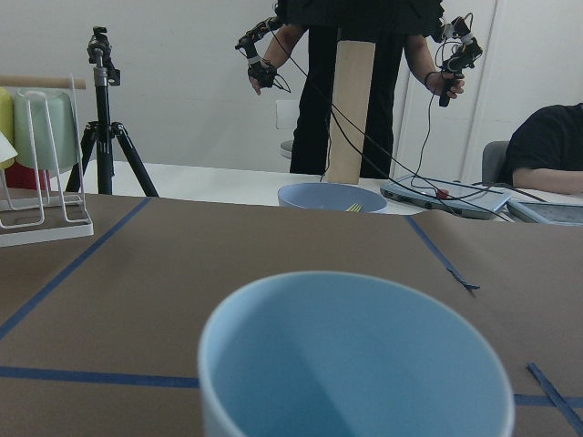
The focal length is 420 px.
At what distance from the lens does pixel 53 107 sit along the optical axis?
47.7cm

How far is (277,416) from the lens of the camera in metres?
0.172

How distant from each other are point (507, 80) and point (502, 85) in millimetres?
38

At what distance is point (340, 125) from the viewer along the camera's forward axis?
47.00 inches

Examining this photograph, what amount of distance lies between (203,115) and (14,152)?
6.634ft

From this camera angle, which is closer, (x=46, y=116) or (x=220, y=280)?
(x=220, y=280)

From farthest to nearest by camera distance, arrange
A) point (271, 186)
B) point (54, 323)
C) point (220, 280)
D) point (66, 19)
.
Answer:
point (66, 19), point (271, 186), point (220, 280), point (54, 323)

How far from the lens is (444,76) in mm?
1332

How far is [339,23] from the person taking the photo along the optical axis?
1.109m

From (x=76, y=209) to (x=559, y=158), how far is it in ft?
4.715

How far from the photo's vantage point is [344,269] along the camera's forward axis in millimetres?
462

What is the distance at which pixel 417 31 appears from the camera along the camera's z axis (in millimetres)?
1120

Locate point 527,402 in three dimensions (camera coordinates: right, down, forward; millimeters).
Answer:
(160, 124, 286)

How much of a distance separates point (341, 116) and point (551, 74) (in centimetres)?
188.5

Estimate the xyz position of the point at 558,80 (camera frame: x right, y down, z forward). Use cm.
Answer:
(152.5, -80.4, 241.1)

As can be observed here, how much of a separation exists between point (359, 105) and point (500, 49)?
165.3 centimetres

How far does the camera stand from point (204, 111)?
2376mm

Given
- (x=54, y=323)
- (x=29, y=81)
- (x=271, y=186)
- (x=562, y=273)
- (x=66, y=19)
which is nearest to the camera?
(x=54, y=323)

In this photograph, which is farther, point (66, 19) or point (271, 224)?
point (66, 19)

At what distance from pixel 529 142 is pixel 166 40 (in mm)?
1821

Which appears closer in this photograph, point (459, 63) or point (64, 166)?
point (64, 166)

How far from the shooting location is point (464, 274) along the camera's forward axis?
0.472m

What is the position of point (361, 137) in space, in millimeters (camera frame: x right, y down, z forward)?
(196, -238, 1202)
